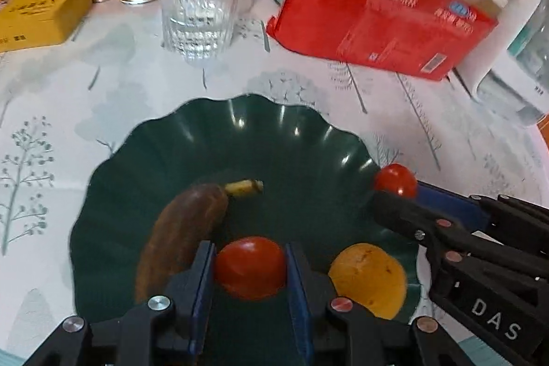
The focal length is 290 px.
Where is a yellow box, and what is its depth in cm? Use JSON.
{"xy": [41, 15], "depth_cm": 22.5}
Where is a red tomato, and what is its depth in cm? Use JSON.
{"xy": [251, 267], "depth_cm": 11.3}
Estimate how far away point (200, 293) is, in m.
0.09
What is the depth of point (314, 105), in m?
0.27
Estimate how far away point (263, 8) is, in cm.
34.9
